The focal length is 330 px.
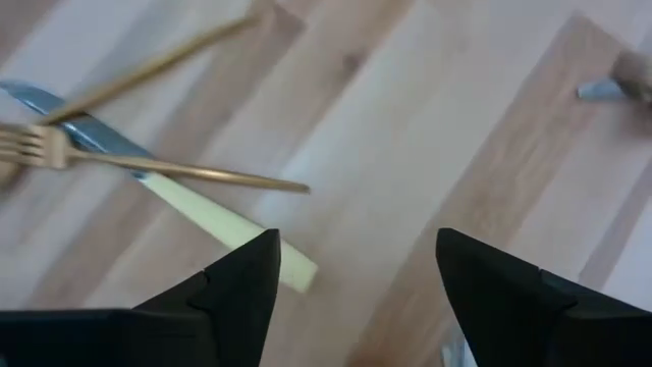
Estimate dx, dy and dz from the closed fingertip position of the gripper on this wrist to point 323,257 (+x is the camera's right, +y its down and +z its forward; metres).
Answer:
(-0.013, 0.022, 0.081)

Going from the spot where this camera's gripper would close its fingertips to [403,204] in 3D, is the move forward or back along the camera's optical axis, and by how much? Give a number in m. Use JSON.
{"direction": "forward", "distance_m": 0.086}

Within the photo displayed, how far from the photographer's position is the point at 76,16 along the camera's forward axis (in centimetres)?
20.4

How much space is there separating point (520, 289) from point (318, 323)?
0.138 meters

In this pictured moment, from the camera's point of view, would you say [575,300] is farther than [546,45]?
No

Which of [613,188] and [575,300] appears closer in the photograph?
[575,300]

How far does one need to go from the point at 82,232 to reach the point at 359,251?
160 mm

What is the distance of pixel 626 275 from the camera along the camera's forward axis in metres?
0.193

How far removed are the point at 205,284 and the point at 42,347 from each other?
0.105ft

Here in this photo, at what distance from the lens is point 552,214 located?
197 mm

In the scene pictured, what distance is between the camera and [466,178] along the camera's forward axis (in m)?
0.198

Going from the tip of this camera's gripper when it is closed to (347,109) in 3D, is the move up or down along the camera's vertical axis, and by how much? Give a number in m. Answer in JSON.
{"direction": "up", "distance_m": 0.066}

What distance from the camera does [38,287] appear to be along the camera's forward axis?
18.3 centimetres

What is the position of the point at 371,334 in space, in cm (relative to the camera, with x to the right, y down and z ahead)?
(2.4, 8.3, 18.5)

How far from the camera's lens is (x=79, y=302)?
7.21 inches

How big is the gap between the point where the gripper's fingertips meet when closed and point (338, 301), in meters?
0.090

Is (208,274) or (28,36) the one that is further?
(28,36)

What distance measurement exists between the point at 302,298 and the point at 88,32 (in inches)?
8.23

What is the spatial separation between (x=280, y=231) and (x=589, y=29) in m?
0.237

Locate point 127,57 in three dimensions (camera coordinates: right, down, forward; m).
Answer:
(-0.124, -0.080, 0.202)

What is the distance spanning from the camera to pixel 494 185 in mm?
198

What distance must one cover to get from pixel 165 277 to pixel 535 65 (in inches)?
10.22

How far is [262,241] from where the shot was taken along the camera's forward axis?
9.5cm

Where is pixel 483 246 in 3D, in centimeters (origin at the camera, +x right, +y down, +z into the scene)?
(4.3, 1.6, 9.1)

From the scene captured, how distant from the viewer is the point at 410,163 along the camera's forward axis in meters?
0.199
